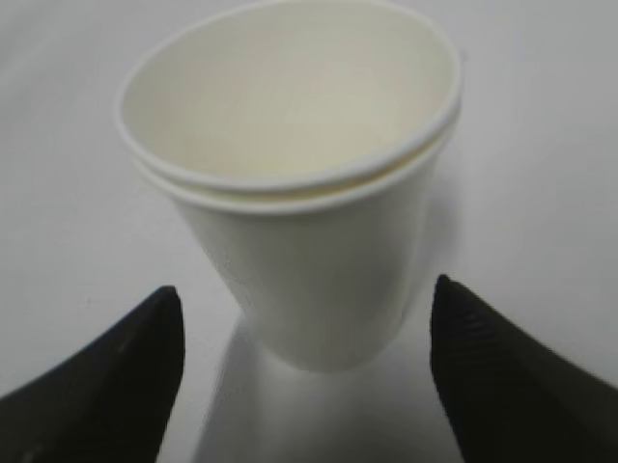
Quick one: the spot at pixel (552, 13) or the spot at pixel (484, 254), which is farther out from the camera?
the spot at pixel (552, 13)
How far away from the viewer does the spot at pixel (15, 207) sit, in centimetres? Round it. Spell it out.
twenty-two centimetres
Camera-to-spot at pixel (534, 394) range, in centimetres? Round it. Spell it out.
eight centimetres
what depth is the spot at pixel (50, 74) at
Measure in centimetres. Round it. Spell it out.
thirty-one centimetres
